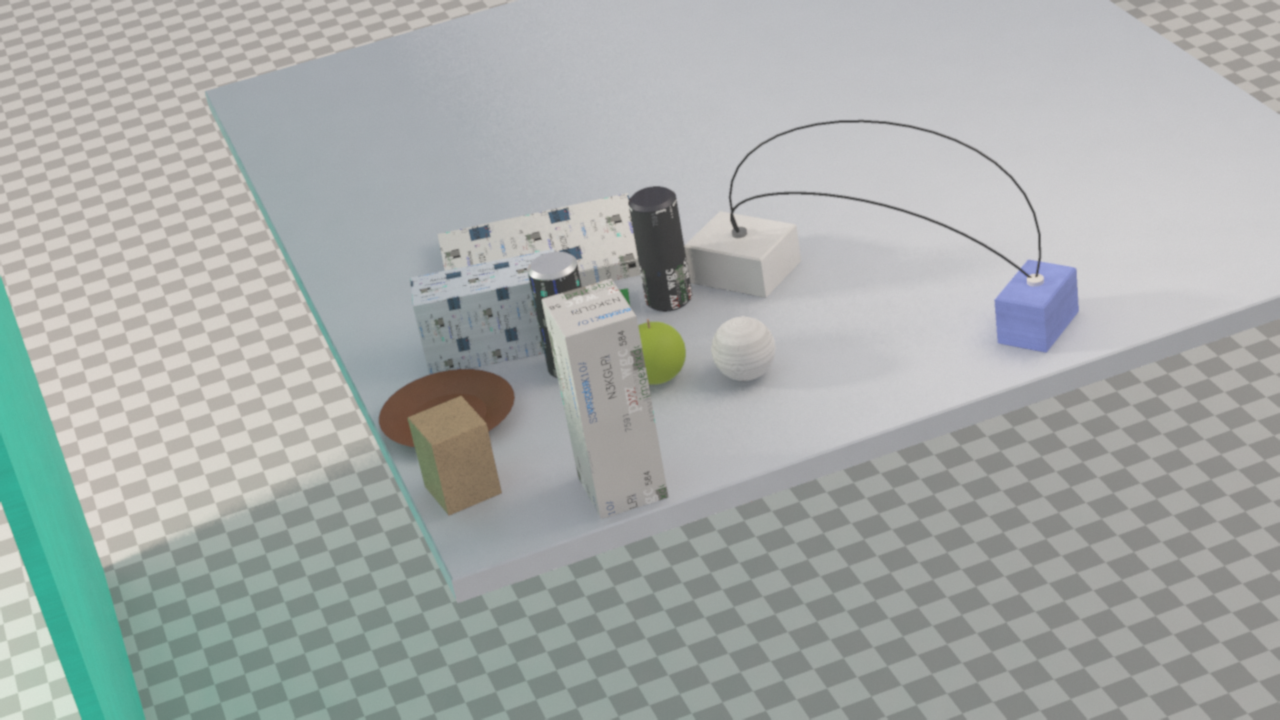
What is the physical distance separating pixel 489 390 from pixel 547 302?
28.5cm

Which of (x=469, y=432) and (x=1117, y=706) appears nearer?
(x=469, y=432)

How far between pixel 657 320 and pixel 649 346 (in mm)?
149

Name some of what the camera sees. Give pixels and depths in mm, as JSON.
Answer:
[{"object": "plate", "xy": [442, 388], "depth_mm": 2484}]

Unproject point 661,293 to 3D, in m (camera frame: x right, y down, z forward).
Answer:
(0.024, -0.073, 2.545)

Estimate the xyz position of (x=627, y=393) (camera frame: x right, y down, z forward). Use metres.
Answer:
(-0.012, 0.032, 2.196)

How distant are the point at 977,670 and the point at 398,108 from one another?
107.3 centimetres

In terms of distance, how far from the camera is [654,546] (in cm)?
340.0

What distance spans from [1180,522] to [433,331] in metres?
1.275

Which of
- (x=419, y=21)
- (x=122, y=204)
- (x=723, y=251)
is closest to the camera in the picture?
(x=723, y=251)

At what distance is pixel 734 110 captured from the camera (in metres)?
2.946

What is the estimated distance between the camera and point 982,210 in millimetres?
2644

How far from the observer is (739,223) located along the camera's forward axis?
259.9 centimetres

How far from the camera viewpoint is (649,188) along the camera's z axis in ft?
8.283

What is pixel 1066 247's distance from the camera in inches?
100.37

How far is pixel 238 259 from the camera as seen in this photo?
4.329m

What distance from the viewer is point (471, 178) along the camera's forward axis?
2.898 metres

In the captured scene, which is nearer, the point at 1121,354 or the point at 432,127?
the point at 1121,354
